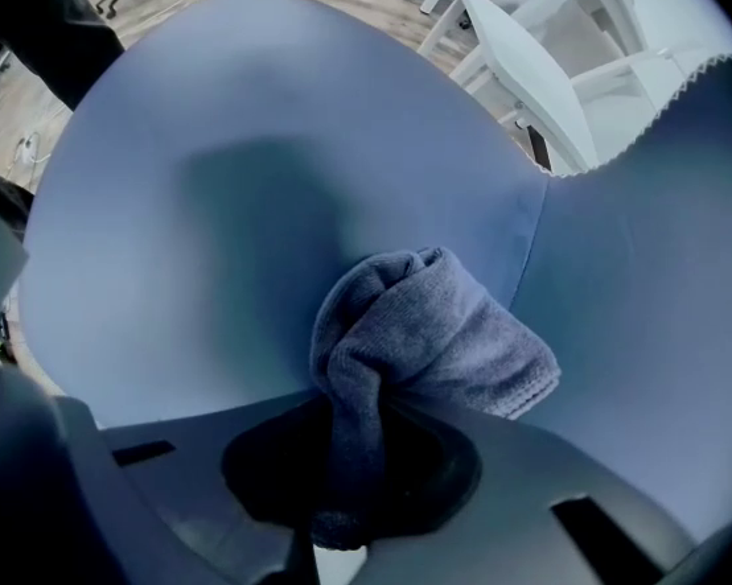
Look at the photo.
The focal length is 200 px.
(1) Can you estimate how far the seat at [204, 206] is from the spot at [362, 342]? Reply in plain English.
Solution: 11 cm
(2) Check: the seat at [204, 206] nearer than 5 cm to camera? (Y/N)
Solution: N
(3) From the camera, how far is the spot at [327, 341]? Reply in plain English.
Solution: Looks like 10 cm.
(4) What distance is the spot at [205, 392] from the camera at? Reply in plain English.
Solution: Approximately 9 cm.
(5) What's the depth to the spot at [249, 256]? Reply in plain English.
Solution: Depth: 9 cm.
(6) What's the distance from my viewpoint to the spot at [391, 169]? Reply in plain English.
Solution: 11 cm, roughly.
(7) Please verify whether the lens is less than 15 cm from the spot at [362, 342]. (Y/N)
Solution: Y
